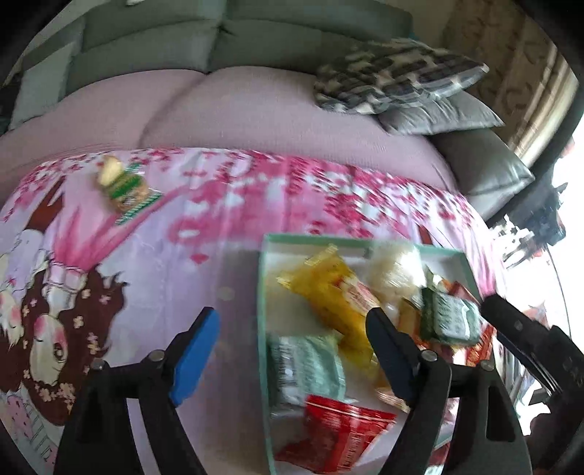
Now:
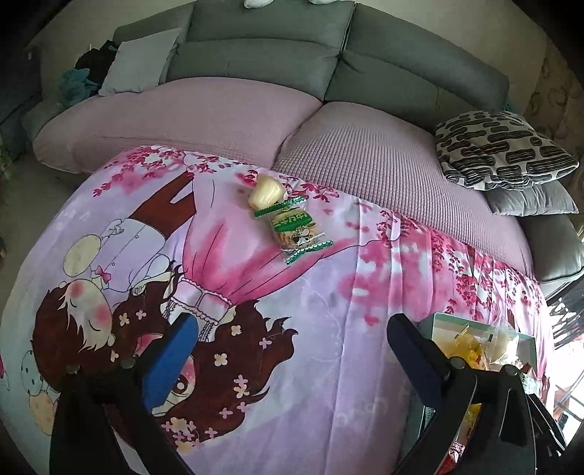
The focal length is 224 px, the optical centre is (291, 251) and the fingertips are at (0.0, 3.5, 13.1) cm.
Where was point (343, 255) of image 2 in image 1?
[173, 202]
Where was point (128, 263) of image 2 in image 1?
[24, 265]
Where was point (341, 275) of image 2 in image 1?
[169, 221]
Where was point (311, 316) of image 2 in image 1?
[140, 266]
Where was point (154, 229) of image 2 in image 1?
[37, 231]
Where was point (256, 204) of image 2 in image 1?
[101, 183]
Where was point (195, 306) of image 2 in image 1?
[62, 282]
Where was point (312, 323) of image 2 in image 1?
[141, 272]
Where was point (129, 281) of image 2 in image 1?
[25, 279]
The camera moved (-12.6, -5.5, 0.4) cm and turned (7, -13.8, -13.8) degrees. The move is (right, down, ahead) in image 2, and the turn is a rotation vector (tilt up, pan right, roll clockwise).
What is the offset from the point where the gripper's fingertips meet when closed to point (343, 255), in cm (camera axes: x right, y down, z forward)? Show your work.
Same point in image 1: (173, 202)
Lens distortion: too large to triangulate
Depth ≈ 26.1 cm
Right of the camera ≈ 6.2 cm
Down from the camera ≈ 0.4 cm
Offset = (right, down, depth) − fingertips = (6.2, 0.4, 26.1) − (0.0, 3.5, 13.1) = (6.2, -3.1, 13.0) cm
Between the fingers? no
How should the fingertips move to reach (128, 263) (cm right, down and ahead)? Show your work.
Same point in image 1: (24, 265)
Lens distortion: too large to triangulate
Depth ≈ 20.1 cm
Right of the camera ≈ -18.0 cm
Down from the camera ≈ 1.4 cm
Offset = (right, down, depth) − fingertips = (-18.0, 1.4, 20.1) − (0.0, 3.5, 13.1) = (-18.0, -2.1, 7.0) cm
Between the fingers? no
